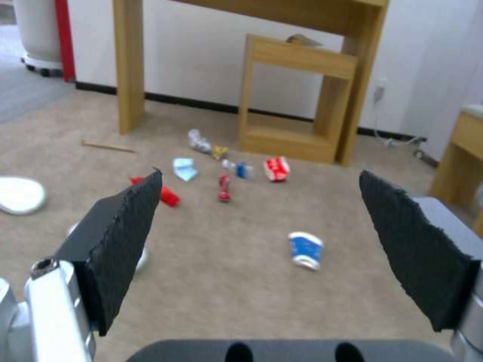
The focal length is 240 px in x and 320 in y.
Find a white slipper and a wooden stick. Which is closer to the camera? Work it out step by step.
White slipper: at (22, 195), depth ≈ 79.9 cm
Wooden stick: at (84, 142), depth ≈ 119.3 cm
Depths: 79.9 < 119.3
Answer: white slipper
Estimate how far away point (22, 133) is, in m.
1.189
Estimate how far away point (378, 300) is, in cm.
73.1
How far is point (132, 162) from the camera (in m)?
1.144
